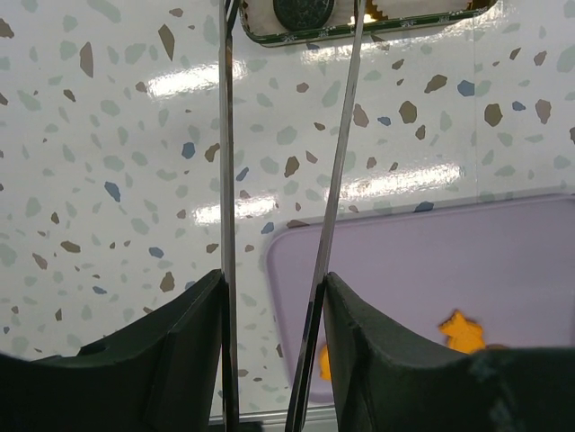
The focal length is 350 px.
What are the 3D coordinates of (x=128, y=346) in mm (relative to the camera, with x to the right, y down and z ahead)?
(-34, 27, 72)

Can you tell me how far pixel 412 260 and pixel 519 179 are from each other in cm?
11.9

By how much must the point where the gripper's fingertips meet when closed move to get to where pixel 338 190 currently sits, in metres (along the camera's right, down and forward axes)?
(0.050, -0.051, 0.177)

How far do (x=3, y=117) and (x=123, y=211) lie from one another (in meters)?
0.135

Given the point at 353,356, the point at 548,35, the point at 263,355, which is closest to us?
the point at 353,356

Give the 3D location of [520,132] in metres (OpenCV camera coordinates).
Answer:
(0.195, -0.074, 0.298)

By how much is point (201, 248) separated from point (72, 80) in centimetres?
19.0

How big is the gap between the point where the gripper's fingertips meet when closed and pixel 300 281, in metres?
0.215

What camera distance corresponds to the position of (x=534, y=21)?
0.881 feet

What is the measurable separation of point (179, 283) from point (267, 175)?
6.05 inches

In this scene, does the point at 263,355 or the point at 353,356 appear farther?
the point at 263,355

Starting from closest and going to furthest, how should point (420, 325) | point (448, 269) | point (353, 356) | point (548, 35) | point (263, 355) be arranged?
1. point (353, 356)
2. point (548, 35)
3. point (448, 269)
4. point (420, 325)
5. point (263, 355)

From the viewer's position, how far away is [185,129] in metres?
0.315

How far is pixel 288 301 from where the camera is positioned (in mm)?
368

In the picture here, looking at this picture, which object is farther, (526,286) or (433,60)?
(526,286)

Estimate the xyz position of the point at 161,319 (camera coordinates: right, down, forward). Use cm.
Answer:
(-3.4, 2.6, 9.1)

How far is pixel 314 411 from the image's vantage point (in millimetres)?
424

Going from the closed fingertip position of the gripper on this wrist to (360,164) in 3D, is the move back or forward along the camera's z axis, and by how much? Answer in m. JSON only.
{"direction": "forward", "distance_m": 0.168}

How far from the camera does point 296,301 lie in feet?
1.207

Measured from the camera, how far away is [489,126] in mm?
298

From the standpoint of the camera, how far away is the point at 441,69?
285 millimetres

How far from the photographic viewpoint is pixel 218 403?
0.429 m

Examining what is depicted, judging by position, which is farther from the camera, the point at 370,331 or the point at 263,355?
the point at 263,355

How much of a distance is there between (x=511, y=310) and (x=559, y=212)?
0.352 feet

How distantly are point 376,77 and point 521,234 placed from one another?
200 millimetres

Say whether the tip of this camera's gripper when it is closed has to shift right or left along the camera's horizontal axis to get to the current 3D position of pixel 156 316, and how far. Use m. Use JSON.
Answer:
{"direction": "left", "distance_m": 0.028}

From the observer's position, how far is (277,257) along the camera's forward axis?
352 mm
